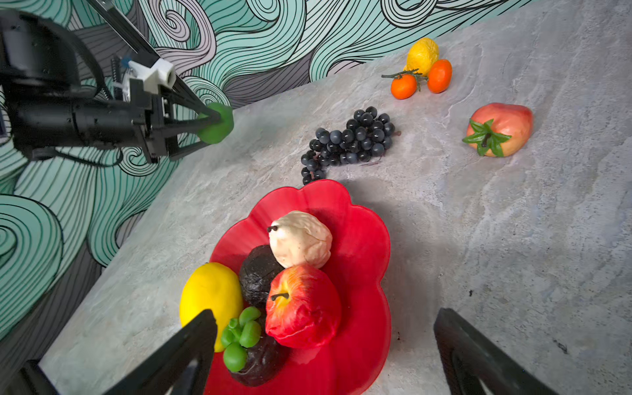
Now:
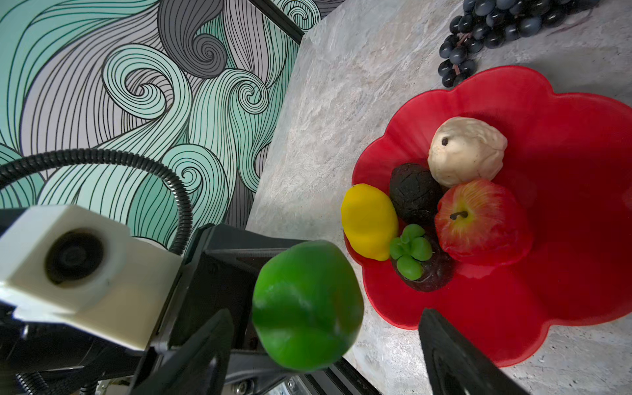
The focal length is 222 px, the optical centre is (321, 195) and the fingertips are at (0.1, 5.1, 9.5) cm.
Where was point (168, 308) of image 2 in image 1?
out of view
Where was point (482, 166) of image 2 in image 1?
[307, 252]
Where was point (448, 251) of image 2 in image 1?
[270, 334]
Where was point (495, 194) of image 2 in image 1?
[308, 278]
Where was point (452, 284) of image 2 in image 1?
[282, 373]
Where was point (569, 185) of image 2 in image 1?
[363, 273]
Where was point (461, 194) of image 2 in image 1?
[285, 277]
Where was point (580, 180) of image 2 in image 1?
[367, 269]
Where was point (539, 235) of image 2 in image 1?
[347, 316]
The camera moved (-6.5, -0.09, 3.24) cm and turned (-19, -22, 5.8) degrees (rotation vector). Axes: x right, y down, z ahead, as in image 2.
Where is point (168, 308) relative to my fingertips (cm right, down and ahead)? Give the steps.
Match in image 1: out of view, so can't triangulate
Estimated depth ≈ 12.3 cm
Right of the camera ≈ -8.5 cm
Down from the camera ≈ 5.9 cm
From the fingertips = (right, down, depth) − fingertips = (-8.5, 5.9, 12.3) − (0.1, 5.1, 9.5) = (-8.6, 0.8, 2.8) cm
Between the fingers? no
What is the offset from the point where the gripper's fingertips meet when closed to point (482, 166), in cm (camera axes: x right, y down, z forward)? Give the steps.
Match in image 1: (307, 252)
Lens distortion: small
With the camera's turn undone = (307, 252) rotated by (19, 22, -5.8) degrees = (397, 174)
Parallax in x = 397 − 482 = -85 px
Pixels from centre = 397 − 321 = 76 px
Depth = (focal length × move right − pixels from centre × move ahead) ÷ parallax = (222 × (-6.5) − 76 × 3.24) ÷ (-85) = (-1443 − 246.24) ÷ (-85) = -1689.24 ÷ (-85) = 19.9 cm
Right of the camera = (x − centre x) × depth ÷ focal length = (482 − 321) × 19.9 ÷ 222 = 14.4 cm
Down from the camera = (y − centre y) × depth ÷ focal length = (166 − 195) × 19.9 ÷ 222 = -2.6 cm
From the fingertips = (right, down, depth) − fingertips = (14.4, -2.6, 19.9) − (0.1, 5.1, 9.5) = (14.3, -7.7, 10.4) cm
Between the fingers? no
